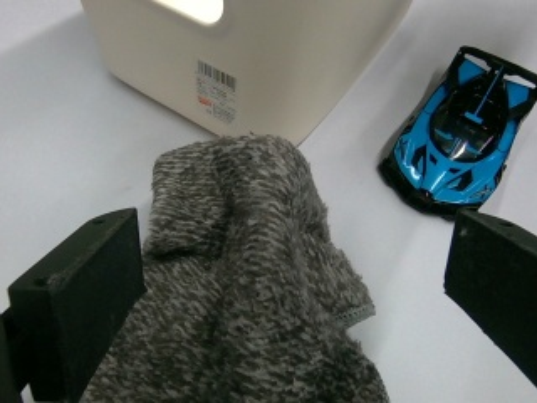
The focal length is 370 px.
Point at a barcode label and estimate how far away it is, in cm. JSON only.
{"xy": [220, 78], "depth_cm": 19.5}
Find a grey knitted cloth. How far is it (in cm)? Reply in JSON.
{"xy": [234, 336], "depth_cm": 10.9}
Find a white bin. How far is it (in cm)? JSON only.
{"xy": [252, 71], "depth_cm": 17.8}
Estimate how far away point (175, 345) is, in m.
0.125
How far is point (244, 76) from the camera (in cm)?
18.3
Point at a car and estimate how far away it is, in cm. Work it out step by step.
Location: (443, 165)
Opposite edges: (419, 106), (506, 160)
Apparent size = sqrt((506 - 419)^2 + (160 - 106)^2) = 102 px
True size: about 6.6 cm
Depth = focal length * true size / apparent size = 370 * 6.6 / 102 = 23.9 cm
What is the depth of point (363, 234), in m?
0.221
